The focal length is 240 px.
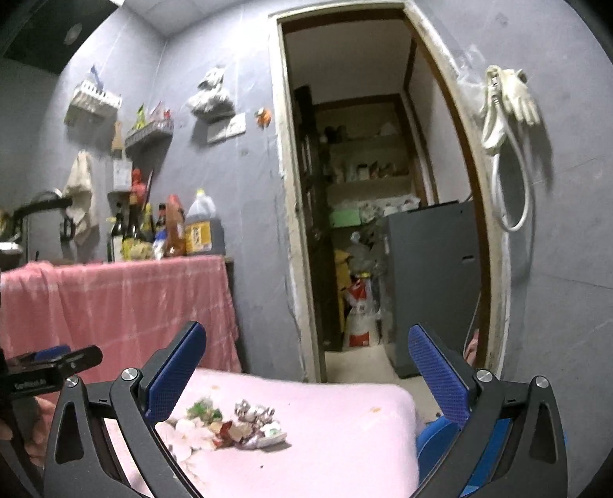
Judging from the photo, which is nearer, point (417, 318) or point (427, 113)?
point (417, 318)

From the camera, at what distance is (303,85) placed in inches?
66.74

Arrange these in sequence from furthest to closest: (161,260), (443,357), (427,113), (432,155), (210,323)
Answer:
(432,155)
(427,113)
(210,323)
(161,260)
(443,357)

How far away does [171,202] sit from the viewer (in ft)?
2.568

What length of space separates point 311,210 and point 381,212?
617 millimetres

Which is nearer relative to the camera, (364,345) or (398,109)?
(364,345)

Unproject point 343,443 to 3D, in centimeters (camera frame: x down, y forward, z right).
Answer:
(22.2, 20.7, 4.3)

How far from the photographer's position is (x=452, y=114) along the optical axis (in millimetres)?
749

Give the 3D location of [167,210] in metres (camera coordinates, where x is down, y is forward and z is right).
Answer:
(-0.132, 0.719, -0.473)

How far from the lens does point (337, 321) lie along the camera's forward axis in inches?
62.72

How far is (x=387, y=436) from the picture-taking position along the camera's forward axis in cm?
20.4

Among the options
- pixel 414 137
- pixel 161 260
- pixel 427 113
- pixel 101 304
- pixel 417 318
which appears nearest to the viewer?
pixel 101 304

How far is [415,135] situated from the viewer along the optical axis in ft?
5.753

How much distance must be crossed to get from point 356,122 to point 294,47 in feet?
3.185

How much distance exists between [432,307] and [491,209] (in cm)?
55.8

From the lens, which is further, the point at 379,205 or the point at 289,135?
the point at 379,205

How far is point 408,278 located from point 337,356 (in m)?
0.785

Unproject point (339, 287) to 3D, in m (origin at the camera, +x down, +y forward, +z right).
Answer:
(0.273, 1.680, 0.230)

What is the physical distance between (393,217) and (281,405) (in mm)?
945

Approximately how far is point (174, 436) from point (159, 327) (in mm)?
296

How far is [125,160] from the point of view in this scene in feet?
2.616

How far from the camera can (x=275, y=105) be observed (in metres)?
0.799

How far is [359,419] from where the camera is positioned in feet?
0.819
